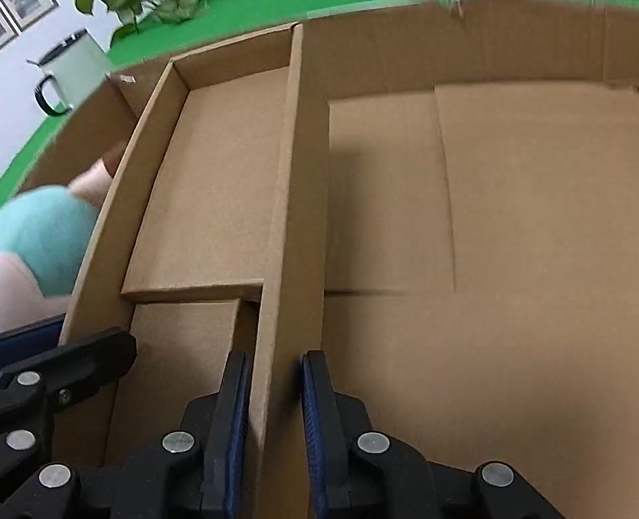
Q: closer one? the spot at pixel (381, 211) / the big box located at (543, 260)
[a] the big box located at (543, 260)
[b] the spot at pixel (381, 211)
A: [a]
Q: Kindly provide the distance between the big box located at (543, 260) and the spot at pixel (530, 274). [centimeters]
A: 1.1 centimeters.
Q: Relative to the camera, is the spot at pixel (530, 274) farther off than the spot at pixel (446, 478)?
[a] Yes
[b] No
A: [a]
